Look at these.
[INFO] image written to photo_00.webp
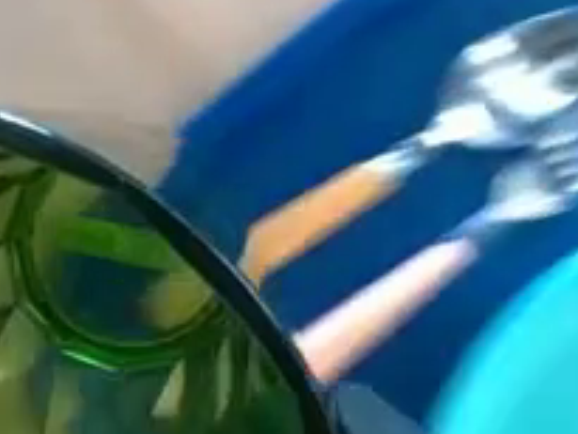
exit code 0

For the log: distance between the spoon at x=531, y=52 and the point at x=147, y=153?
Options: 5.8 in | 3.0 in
5.8 in
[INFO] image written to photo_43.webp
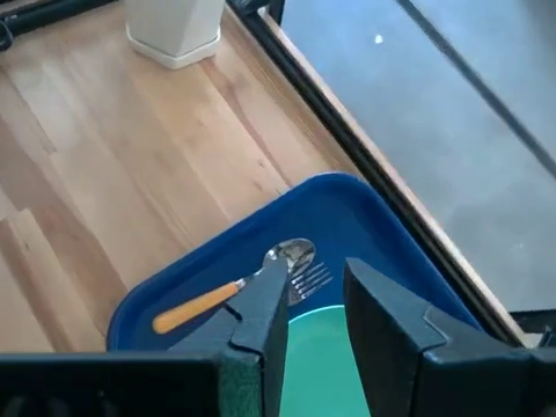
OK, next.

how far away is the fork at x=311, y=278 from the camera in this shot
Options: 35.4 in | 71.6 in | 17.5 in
17.5 in
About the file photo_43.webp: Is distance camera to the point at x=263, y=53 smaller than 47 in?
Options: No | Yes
Yes
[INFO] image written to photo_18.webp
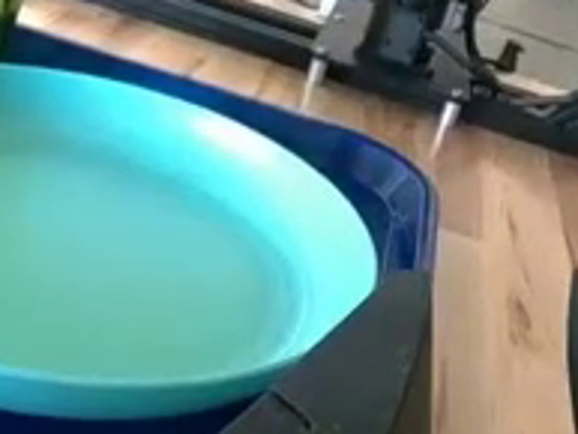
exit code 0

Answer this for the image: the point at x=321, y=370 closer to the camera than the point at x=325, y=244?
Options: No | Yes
Yes
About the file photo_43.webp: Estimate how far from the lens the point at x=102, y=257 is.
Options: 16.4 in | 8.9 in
16.4 in
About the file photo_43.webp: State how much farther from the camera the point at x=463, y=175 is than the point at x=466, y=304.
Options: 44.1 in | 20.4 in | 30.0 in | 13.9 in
44.1 in
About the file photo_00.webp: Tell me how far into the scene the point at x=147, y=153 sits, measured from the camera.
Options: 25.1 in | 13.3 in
13.3 in
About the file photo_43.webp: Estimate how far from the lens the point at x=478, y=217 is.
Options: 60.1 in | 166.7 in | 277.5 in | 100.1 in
60.1 in
